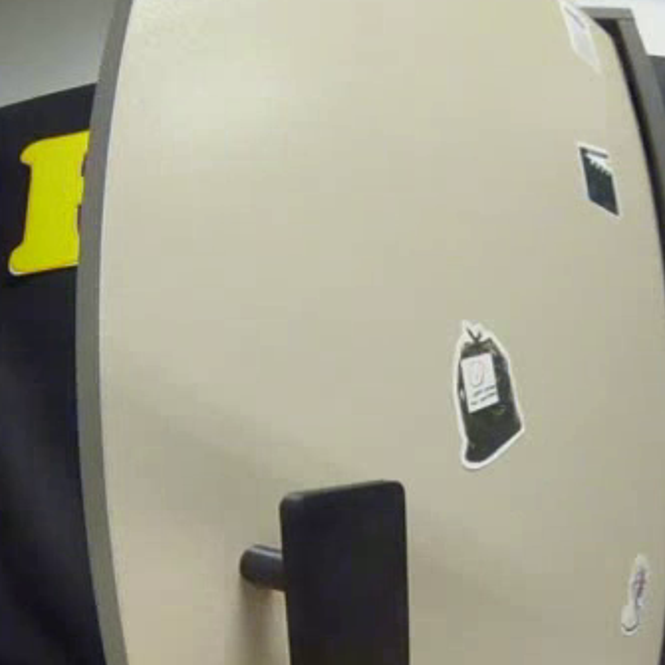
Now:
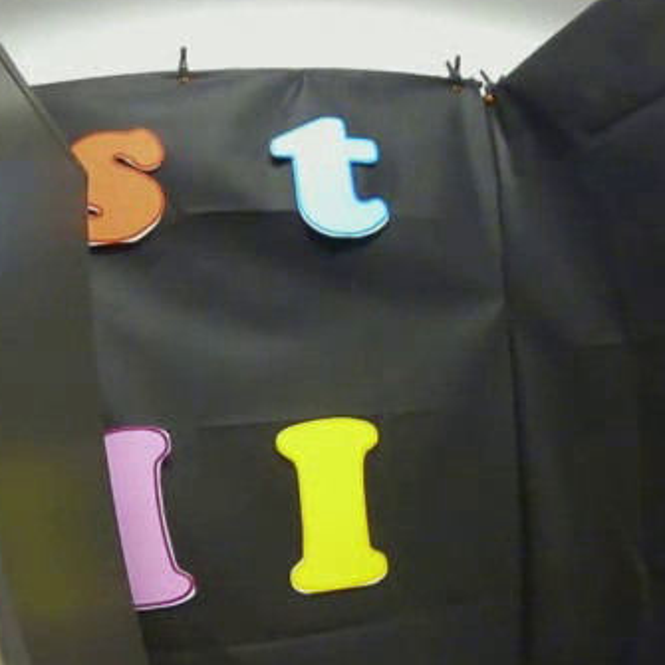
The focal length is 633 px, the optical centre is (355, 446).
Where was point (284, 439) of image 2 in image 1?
out of view
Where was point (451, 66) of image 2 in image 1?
out of view
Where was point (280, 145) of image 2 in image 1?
out of view
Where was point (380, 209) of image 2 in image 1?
out of view
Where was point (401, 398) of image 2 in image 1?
out of view
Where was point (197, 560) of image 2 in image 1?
hidden
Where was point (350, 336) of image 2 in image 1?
out of view
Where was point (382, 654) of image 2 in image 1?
out of view
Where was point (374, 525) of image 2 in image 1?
out of view
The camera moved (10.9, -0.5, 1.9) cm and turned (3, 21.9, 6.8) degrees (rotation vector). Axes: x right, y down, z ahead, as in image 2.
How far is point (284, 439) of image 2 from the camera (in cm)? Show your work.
Match in image 1: out of view, so can't triangulate
Estimated depth ~ 34.9 cm
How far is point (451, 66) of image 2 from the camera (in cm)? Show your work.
Match in image 1: out of view, so can't triangulate
Estimated depth ~ 39.9 cm
